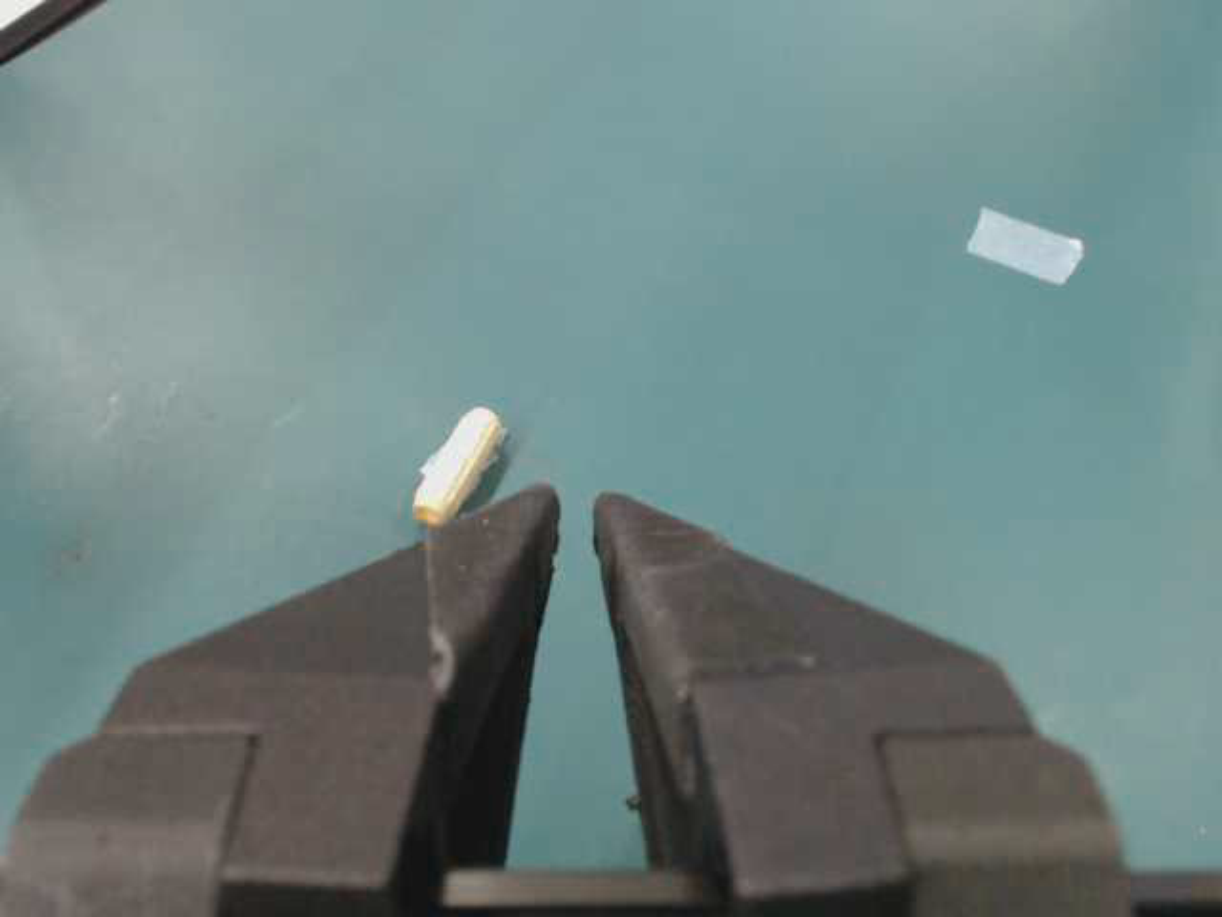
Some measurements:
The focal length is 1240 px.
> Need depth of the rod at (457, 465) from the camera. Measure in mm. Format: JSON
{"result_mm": 234}
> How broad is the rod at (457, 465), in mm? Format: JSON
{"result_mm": 13}
